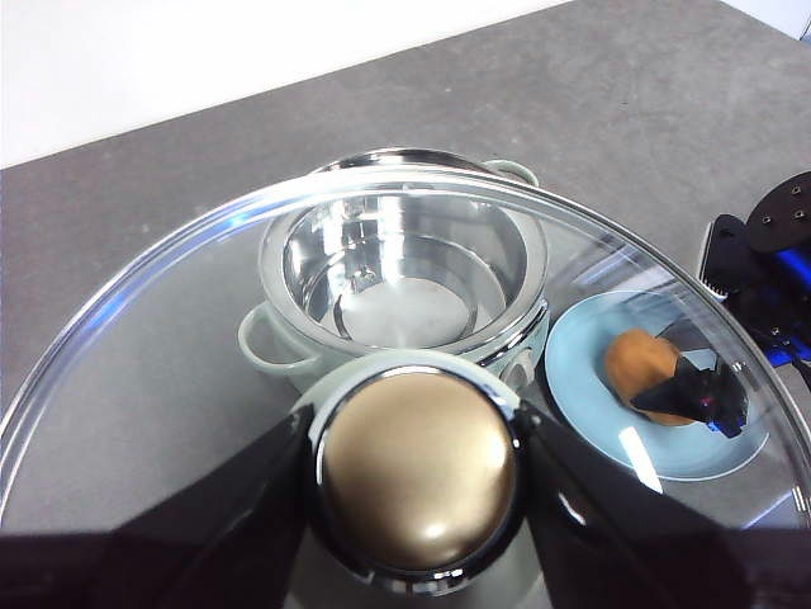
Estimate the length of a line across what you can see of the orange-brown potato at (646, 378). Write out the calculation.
Real size ≈ 5.5 cm
Opposite edges: (612, 386), (673, 373)
Size in the image = √((673 - 612)² + (386 - 373)²) = 62 px
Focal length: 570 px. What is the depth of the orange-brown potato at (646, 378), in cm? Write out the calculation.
Distance from the camera = focal length · real size / size in the image = 570 · 5.5 / 62 = 50.6 cm
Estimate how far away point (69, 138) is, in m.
0.754
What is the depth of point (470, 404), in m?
0.111
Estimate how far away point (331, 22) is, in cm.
83.5
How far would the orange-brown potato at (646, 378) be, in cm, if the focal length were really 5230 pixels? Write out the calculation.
Distance from the camera = focal length · real size / size in the image = 5230 · 5.5 / 62 = 464.0 cm
